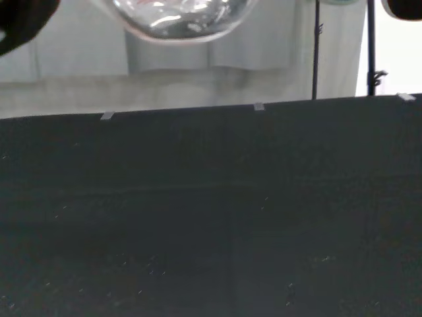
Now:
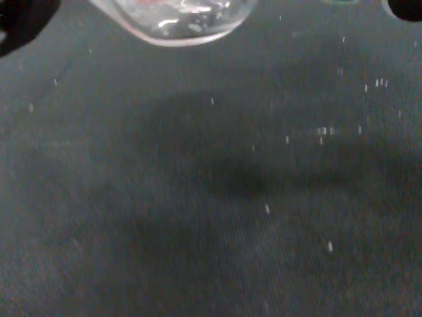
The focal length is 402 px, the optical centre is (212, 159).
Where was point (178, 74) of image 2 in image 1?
out of view
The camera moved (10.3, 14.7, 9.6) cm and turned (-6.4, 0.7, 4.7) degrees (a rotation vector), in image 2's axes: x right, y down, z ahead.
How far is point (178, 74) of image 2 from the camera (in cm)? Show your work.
In image 1: out of view, so can't triangulate
Depth by eye ≈ 23.3 cm
